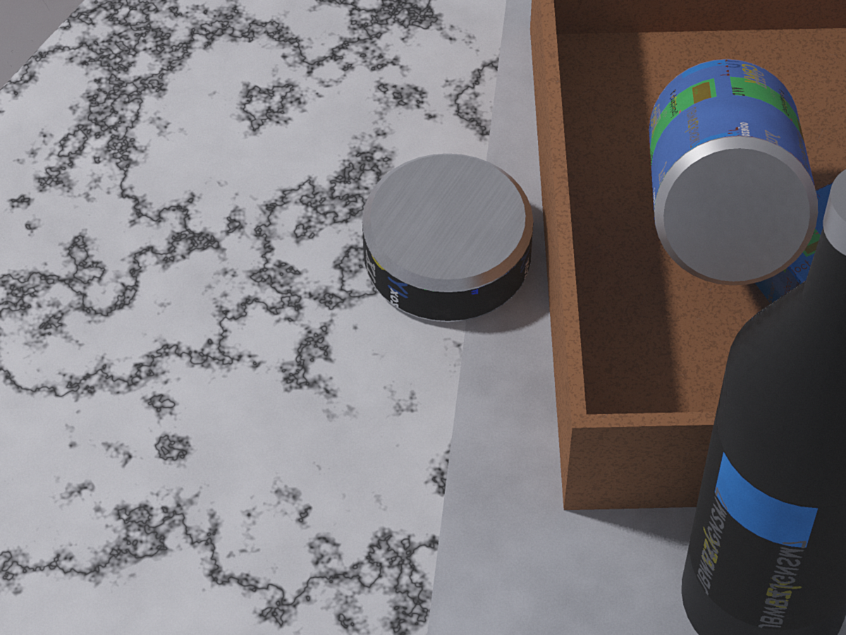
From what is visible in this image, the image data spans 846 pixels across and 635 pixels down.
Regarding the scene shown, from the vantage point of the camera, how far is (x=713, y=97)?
1.028 meters

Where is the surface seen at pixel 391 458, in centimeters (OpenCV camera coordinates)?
(-1.5, 6.8, 104.8)

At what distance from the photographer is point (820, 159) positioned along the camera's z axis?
1.144 m

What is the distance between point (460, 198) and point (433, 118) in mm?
88

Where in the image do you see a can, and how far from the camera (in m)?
(447, 237), 1.077 m

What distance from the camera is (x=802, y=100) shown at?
1.167 m

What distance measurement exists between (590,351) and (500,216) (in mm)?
81

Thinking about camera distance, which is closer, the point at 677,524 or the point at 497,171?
the point at 677,524

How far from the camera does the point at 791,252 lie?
1.000m

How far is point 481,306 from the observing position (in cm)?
108.1

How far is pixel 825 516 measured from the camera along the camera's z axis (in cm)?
86.9

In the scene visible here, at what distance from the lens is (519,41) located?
1.194 meters

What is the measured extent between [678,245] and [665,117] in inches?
3.04

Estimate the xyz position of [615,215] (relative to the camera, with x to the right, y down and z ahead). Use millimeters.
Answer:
(99, -52, 1125)

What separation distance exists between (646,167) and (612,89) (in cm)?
5.5

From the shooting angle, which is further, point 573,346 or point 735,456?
point 573,346

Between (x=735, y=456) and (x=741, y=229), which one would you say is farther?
(x=741, y=229)

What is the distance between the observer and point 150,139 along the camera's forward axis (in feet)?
3.797
